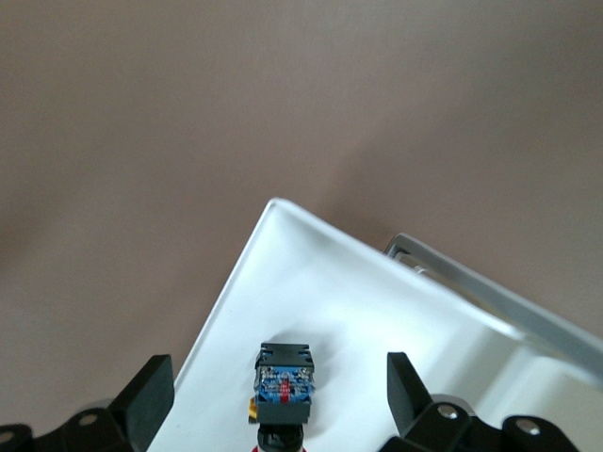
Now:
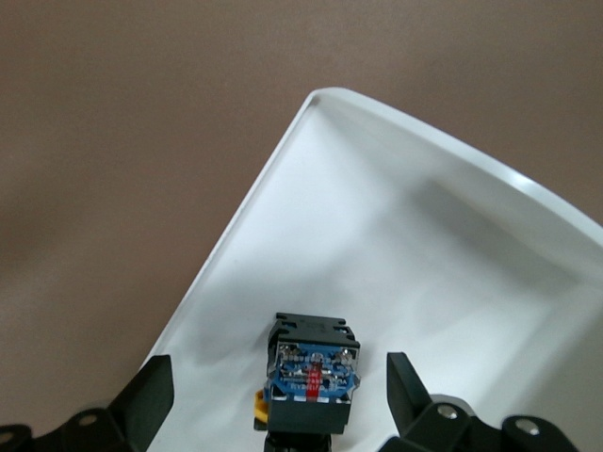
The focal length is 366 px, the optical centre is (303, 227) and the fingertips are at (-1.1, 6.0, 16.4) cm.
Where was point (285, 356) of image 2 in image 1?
[264, 375]
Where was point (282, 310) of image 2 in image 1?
[265, 341]
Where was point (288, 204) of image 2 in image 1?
[263, 271]
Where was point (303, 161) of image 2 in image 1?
[271, 243]
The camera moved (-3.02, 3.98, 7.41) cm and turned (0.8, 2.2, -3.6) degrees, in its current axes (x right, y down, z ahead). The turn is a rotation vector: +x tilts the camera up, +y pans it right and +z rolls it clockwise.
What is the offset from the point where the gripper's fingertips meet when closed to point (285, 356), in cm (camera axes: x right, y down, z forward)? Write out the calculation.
Same point in image 1: (264, 375)
Lens distortion: small
Without the rotation = (264, 375) rotated by (-0.8, -2.2, 3.6) degrees = (240, 379)
Shift in x = 240 - 285 = -45 px
Pixels from centre = 240 - 303 = -63 px
Depth = (focal length * move right - pixels from centre * move ahead) / shift = (366 * (-3.02) - (-63) * 7.41) / (-45) = (-1105.32 - (-466.83)) / (-45) = -638.49 / (-45) = 14.2 cm
Right of the camera = (x - centre x) * depth / focal length = (285 - 303) * 14.2 / 366 = -0.7 cm
Down from the camera = (y - centre y) * depth / focal length = (356 - 227) * 14.2 / 366 = 5.0 cm
From the fingertips = (right, down, depth) - fingertips = (-0.7, 5.0, 14.2) - (-1.1, 6.0, 16.4) = (0.4, -1.0, -2.2) cm
Would closing now pinch that exact spot? maybe
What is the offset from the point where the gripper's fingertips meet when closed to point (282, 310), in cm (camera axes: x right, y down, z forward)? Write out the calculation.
Same point in image 1: (265, 341)
Lens distortion: small
Without the rotation = (265, 341) rotated by (-0.8, -2.2, 3.6) degrees = (243, 344)
Shift in x = 243 - 282 = -39 px
Pixels from centre = 243 - 303 = -60 px
Depth = (focal length * move right - pixels from centre * move ahead) / shift = (366 * (-3.02) - (-60) * 7.41) / (-39) = (-1105.32 - (-444.6)) / (-39) = -660.72 / (-39) = 16.9 cm
Right of the camera = (x - centre x) * depth / focal length = (282 - 303) * 16.9 / 366 = -1.0 cm
Down from the camera = (y - centre y) * depth / focal length = (310 - 227) * 16.9 / 366 = 3.8 cm
From the fingertips = (right, down, depth) - fingertips = (-1.0, 3.8, 16.9) - (-1.1, 6.0, 16.4) = (0.1, -2.2, 0.5) cm
Would closing now pinch that exact spot? no
